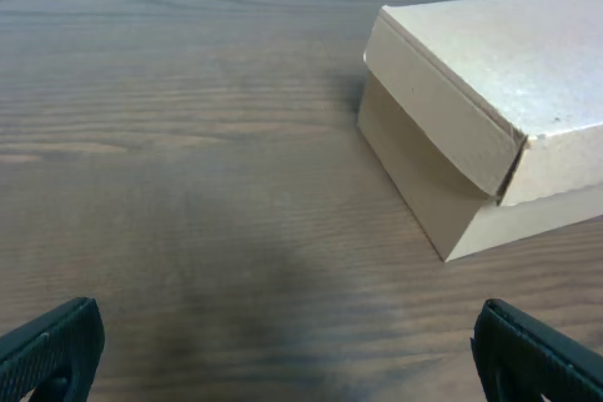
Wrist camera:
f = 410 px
Query: Moving forward 4 centimetres along where it's aimed, does the hand stay short of the box at pixel (519, 121)? Answer yes or no.
Result: Yes.
Query: Across and up/down, how far is the box at pixel (519, 121) from where the TCP is pointing? (Unit: cm)
Result: Go 10 centimetres to the right and 2 centimetres up.
